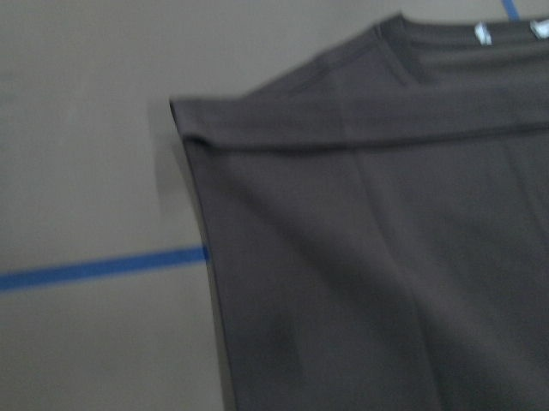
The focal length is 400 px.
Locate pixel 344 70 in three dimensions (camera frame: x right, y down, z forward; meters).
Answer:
(0.048, -0.094, 0.274)

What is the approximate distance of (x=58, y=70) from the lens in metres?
0.252

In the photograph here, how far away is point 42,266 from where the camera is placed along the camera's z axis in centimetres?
21.4

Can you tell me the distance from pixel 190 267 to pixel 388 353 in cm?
12.0

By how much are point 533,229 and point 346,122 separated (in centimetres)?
13.8

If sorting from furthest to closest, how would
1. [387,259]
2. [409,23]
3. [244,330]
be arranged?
1. [409,23]
2. [387,259]
3. [244,330]

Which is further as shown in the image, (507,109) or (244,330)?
(507,109)

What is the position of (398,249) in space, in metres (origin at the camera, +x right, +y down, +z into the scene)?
(0.074, 0.025, 0.239)

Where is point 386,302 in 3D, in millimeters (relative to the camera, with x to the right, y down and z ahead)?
(64, 54, 228)

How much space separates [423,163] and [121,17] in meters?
0.224

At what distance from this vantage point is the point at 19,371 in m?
0.198

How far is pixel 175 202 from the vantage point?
233mm

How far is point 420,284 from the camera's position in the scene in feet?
0.764

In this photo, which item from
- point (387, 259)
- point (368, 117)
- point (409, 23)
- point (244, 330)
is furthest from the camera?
point (409, 23)

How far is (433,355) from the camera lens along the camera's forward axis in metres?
0.220

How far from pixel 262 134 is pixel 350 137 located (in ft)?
0.189

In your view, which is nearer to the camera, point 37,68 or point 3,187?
point 3,187

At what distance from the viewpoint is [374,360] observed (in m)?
0.218

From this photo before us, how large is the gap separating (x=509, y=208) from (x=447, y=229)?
0.047 metres

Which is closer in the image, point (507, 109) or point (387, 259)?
point (387, 259)

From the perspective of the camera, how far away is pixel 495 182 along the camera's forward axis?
0.855 ft

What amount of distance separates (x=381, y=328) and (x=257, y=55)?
19.2 cm

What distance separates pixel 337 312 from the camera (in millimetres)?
223
